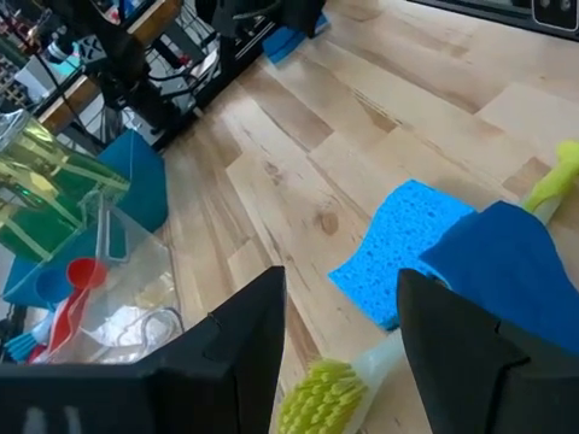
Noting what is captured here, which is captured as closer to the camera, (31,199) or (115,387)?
(115,387)

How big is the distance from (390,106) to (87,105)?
156.6 centimetres

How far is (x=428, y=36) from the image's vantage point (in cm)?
42.5

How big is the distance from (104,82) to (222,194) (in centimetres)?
28.9

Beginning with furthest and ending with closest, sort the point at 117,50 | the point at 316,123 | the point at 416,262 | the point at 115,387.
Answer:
1. the point at 117,50
2. the point at 316,123
3. the point at 416,262
4. the point at 115,387

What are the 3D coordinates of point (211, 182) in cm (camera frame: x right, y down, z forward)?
(-10.4, -4.6, 53.3)

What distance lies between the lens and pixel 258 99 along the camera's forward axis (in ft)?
1.92

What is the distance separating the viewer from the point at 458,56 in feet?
1.25

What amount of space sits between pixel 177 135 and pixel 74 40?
0.20m

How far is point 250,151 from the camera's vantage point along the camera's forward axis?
51.7 centimetres

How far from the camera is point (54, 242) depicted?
0.57 m

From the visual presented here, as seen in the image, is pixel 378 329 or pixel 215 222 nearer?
pixel 378 329

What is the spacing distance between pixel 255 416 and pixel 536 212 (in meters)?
0.24

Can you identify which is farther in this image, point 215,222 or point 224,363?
point 215,222

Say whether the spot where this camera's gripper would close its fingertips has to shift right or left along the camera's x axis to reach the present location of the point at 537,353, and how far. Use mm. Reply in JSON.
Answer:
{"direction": "right", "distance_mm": 23}

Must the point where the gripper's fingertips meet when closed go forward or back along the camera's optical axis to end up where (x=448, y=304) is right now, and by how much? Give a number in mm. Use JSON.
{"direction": "back", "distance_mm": 29}

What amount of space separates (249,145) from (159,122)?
23.7cm

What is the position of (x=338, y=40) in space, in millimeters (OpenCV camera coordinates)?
(69, -246, 542)

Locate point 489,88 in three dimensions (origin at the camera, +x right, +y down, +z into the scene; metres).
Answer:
(0.176, -0.113, 0.334)

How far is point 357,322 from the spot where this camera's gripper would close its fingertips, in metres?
0.19

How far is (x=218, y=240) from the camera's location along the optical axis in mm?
451

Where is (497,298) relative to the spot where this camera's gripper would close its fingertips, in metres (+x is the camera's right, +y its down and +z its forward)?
(0.095, 0.024, 0.094)

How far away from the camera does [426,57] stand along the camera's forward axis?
1.339 ft

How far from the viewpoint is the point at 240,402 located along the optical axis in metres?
0.06

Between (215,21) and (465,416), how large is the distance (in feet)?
1.77

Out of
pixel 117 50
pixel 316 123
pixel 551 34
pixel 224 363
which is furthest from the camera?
pixel 117 50

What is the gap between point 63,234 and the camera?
22.32 inches
